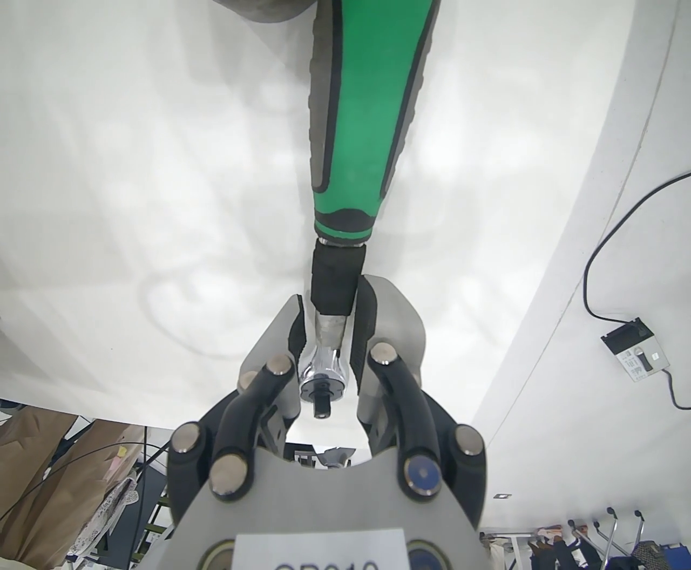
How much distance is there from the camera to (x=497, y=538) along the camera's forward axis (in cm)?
232.7

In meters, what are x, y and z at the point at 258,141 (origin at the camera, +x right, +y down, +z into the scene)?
(-0.028, -0.053, 0.093)

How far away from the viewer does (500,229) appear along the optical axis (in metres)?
0.101

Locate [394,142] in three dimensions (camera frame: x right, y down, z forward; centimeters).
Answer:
(1.6, -3.9, 6.8)

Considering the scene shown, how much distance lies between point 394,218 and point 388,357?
55mm

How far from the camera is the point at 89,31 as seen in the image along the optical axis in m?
0.073

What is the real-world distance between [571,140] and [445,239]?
0.173 feet

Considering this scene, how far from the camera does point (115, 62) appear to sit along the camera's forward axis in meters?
0.079

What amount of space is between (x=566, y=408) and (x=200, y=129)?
1494mm

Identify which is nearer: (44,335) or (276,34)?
(276,34)

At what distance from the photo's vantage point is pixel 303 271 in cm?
12.9

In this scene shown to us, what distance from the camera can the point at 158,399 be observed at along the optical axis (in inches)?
9.40

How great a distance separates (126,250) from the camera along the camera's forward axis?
13.3cm

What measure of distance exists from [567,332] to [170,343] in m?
1.064

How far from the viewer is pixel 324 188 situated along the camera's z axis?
3.12 inches

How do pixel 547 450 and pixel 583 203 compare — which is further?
pixel 547 450

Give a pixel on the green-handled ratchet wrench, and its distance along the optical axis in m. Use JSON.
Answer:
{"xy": [366, 107], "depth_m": 0.062}

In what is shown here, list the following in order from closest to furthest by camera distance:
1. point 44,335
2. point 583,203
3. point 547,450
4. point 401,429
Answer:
point 401,429 < point 44,335 < point 583,203 < point 547,450
